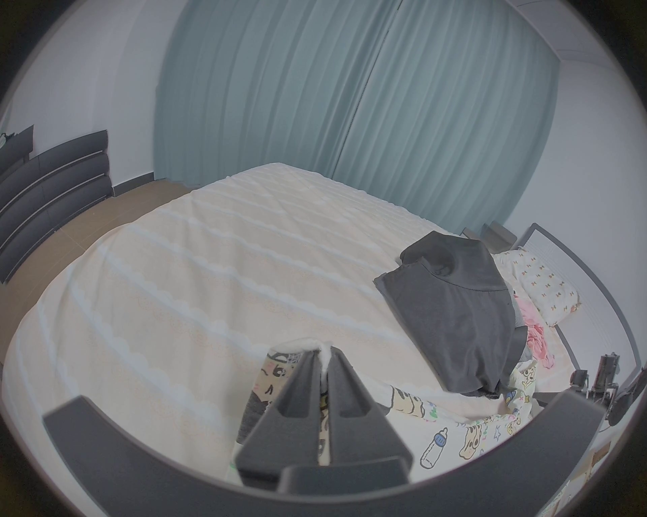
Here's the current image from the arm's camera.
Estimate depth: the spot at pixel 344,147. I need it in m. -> Somewhere near 1.048 m.
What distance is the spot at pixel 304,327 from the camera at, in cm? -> The spot at pixel 304,327 sits about 19.9 cm away.
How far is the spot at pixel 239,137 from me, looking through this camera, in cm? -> Approximately 105.2 cm.
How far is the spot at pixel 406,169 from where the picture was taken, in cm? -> I'd say 109.1 cm.
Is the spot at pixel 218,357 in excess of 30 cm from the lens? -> No
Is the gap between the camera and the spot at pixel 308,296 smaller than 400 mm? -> Yes
